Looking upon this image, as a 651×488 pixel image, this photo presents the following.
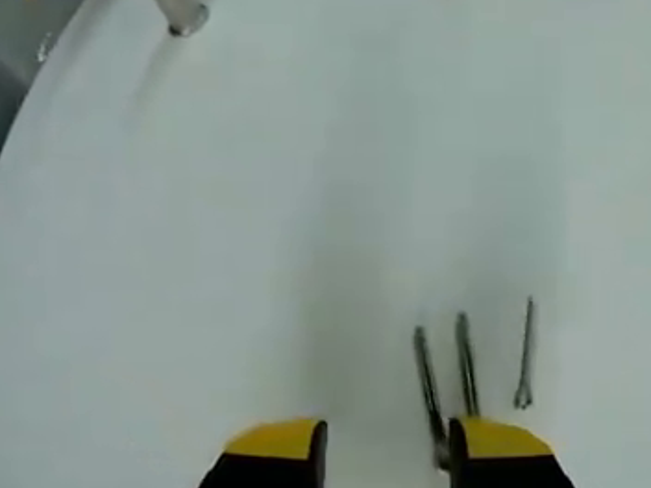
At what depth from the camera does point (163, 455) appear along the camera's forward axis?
134mm

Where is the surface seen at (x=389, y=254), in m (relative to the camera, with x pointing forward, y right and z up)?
(0.137, 0.023, -0.004)

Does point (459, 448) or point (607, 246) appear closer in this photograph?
point (459, 448)

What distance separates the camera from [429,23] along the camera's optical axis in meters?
0.161

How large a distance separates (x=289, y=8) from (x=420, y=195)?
0.126m

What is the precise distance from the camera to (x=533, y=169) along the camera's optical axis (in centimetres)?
13.5

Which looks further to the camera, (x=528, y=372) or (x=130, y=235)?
(x=130, y=235)

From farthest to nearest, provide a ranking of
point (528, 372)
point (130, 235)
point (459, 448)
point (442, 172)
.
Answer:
point (130, 235) → point (442, 172) → point (528, 372) → point (459, 448)

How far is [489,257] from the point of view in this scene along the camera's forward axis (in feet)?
0.427

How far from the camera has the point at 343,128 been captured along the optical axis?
0.154 meters

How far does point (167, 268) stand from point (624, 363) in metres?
0.184

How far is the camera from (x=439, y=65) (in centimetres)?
15.4

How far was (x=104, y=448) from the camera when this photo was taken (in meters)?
0.140

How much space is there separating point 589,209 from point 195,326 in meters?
0.160

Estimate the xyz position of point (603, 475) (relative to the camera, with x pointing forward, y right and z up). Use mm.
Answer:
(100, 101, -88)

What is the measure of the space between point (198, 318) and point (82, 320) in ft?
0.221

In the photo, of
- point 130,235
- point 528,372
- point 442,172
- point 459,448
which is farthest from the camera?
point 130,235

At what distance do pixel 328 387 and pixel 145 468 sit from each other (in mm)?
91

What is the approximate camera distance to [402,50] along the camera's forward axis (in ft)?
0.523

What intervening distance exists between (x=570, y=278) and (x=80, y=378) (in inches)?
8.38

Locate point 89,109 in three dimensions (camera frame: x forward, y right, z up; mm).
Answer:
(191, -141, 78)

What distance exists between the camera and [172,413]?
5.43 inches

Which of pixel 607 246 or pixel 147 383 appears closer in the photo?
pixel 607 246
